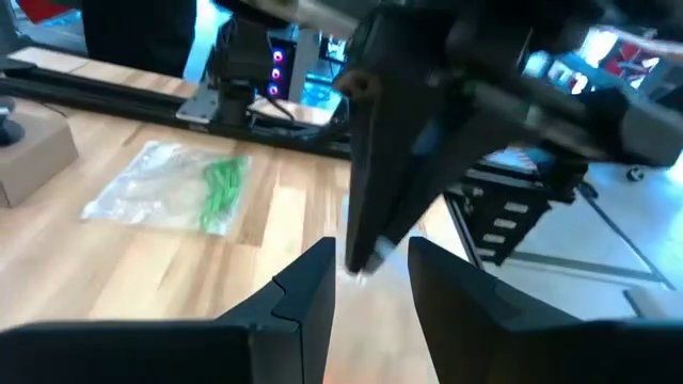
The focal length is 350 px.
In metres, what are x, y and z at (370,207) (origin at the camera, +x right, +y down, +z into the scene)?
(0.010, 0.005, 0.125)

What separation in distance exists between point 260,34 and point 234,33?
0.035 metres

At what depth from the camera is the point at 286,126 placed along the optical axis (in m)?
0.592

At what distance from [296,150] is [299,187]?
9.7 cm

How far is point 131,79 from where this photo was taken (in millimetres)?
626

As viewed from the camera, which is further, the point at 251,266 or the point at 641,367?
the point at 251,266

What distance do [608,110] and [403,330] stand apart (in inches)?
11.50

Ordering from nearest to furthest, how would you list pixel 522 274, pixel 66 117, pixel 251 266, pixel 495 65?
pixel 495 65
pixel 251 266
pixel 66 117
pixel 522 274

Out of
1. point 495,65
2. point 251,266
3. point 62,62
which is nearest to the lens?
point 495,65

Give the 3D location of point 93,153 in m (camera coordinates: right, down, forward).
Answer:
(-0.334, -0.056, 0.456)

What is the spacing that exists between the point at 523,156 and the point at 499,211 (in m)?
0.150

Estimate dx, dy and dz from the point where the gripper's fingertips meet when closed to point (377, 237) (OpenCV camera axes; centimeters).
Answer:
(0.2, -0.3, 2.0)

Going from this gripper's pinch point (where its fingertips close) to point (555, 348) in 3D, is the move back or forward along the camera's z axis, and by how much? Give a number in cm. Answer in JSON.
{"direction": "back", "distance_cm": 6.5}

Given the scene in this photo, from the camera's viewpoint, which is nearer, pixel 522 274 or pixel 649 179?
pixel 522 274

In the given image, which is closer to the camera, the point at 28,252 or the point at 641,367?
the point at 641,367

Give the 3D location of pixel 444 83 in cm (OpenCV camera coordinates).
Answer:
(3.3, -3.6, 11.3)

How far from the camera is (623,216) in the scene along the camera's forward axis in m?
2.550

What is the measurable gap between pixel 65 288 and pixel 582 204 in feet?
9.883

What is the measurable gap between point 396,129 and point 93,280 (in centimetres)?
33.7

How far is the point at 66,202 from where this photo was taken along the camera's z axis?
382mm

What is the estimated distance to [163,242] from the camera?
37.1cm

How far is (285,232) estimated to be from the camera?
1.404 feet

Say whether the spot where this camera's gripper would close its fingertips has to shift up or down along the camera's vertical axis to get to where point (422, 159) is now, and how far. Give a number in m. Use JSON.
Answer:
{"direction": "up", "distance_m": 0.032}

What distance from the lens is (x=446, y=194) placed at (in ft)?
1.923

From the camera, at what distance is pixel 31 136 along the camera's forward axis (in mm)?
378

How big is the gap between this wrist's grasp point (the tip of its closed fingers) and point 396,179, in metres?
0.029

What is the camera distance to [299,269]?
0.261 feet
